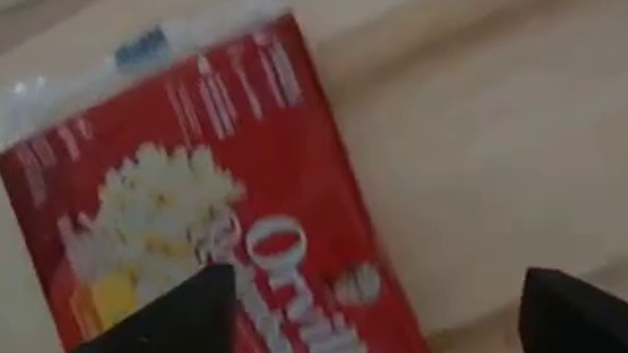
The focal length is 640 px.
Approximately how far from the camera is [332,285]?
18.1 centimetres

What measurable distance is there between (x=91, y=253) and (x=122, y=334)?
124mm

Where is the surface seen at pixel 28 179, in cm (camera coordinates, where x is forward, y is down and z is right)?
(19.9, 0.1, -8.8)

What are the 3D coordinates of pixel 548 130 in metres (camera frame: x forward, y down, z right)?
(0.200, -0.015, 0.074)

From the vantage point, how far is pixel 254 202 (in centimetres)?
18.2

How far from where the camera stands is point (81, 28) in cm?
21.9

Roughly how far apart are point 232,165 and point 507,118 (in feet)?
0.29

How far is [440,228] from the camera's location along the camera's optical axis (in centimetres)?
20.3

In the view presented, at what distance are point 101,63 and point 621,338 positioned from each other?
186mm

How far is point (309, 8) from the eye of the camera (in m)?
0.21

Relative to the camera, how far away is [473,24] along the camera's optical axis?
203 millimetres

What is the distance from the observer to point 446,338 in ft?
0.66

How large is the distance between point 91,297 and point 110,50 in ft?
0.27

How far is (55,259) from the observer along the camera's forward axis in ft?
0.64

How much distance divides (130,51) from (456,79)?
0.347 ft

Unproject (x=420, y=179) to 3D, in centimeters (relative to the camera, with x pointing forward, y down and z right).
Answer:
(20.4, 0.1, 3.5)

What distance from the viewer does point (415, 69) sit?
0.20m
